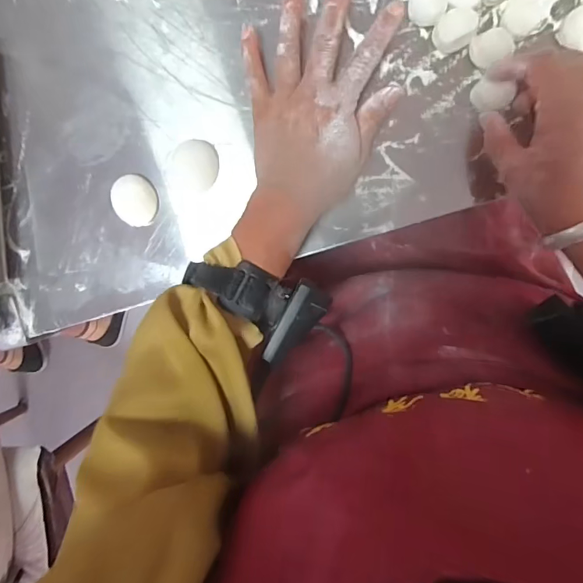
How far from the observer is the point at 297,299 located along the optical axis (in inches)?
12.96

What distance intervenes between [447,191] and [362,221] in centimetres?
7.1

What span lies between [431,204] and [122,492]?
29.4 centimetres

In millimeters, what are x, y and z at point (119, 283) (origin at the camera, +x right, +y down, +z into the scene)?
(-155, -7, 389)

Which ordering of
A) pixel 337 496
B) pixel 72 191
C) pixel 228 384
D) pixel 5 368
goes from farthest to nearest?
pixel 5 368 → pixel 72 191 → pixel 228 384 → pixel 337 496

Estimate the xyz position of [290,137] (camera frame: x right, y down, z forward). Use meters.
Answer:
(0.000, -0.113, 0.316)

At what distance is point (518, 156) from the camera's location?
0.293m

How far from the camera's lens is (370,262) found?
0.468 meters

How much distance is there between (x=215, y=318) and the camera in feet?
0.943

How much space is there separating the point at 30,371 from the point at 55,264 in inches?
34.44

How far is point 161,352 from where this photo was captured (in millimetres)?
286

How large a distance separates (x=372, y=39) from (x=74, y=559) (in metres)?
0.362

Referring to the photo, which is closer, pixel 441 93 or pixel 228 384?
pixel 228 384

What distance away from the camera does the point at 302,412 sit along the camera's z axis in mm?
346

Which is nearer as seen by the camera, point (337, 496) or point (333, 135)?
point (337, 496)

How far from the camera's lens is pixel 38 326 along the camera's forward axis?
1.340 ft

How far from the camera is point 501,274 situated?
0.413m

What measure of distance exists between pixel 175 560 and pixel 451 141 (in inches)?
13.20

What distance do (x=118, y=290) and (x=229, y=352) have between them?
0.520ft

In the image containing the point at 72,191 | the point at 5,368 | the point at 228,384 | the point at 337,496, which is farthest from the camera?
the point at 5,368

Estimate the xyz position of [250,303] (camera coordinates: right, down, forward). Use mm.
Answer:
(-29, 8, 301)

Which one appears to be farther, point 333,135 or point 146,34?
point 146,34

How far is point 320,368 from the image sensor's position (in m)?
0.361
